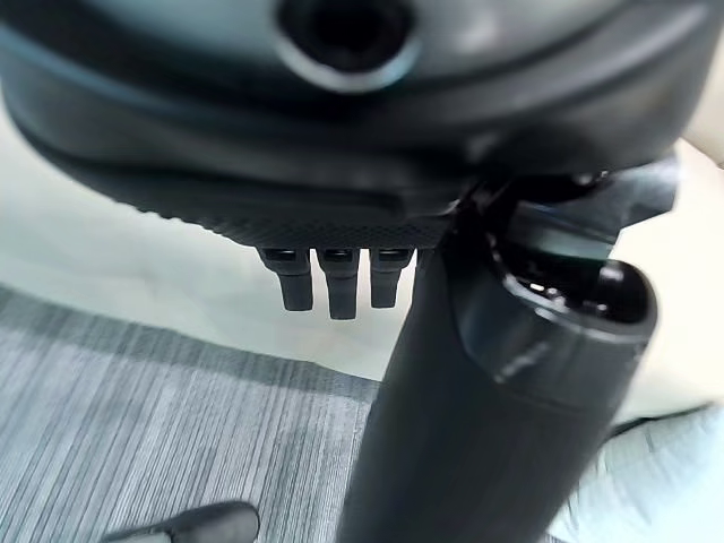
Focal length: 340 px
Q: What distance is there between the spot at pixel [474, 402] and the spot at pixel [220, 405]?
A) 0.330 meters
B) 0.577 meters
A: B
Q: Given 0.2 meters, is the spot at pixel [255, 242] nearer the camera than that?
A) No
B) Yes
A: B
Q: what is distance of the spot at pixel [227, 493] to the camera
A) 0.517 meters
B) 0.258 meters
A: A
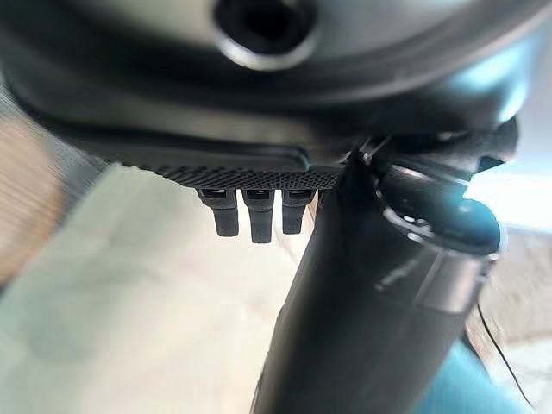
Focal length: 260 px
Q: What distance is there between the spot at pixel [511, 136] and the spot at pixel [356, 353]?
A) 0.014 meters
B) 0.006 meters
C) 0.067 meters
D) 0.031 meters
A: C
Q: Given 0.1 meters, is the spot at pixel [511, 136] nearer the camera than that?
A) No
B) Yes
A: B
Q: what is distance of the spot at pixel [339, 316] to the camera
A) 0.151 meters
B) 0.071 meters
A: B
